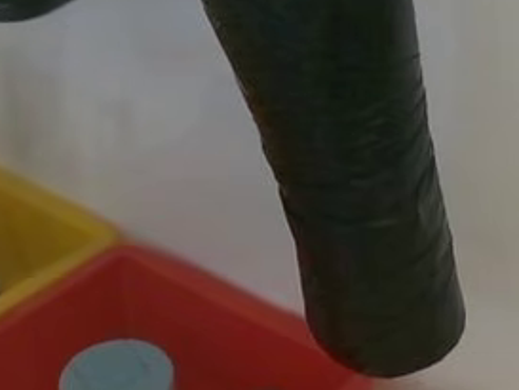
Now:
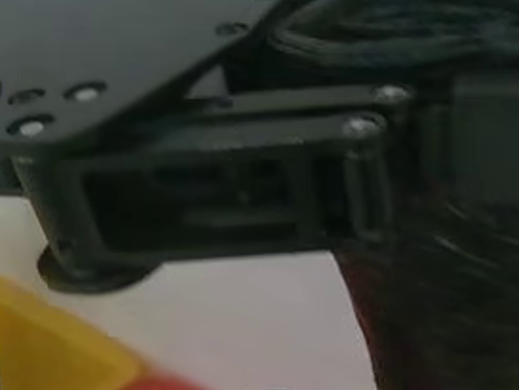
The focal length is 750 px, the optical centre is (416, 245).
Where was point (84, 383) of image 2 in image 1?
[67, 253]
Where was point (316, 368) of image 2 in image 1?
[268, 225]
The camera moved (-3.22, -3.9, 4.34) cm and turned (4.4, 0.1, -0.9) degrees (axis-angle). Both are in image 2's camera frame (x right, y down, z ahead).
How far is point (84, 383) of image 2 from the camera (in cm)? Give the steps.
Match in image 1: (67, 253)
Lens distortion: small
Corrected for the turn = (67, 253) rotated by (-4.4, -0.1, 0.9) degrees = (64, 305)
Disparity in y = 305 - 383 = -78 px
Pixels from centre = 305 - 245 = 60 px
Depth = (focal length · move down - pixels from centre · move ahead) / disparity = (750 · (-3.9) - 60 · 4.34) / (-78) = (-2925 - 260.4) / (-78) = -3185.4 / (-78) = 40.8 cm
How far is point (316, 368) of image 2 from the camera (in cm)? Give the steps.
Match in image 1: (268, 225)
Lens distortion: small
Corrected for the turn = (268, 225) rotated by (-4.4, -0.1, 0.9) degrees = (266, 280)
Disparity in y = 280 - 368 = -88 px
Pixels from centre = 280 - 245 = 35 px
Depth = (focal length · move down - pixels from centre · move ahead) / disparity = (750 · (-3.9) - 35 · 4.34) / (-88) = (-2925 - 151.9) / (-88) = -3076.9 / (-88) = 35.0 cm
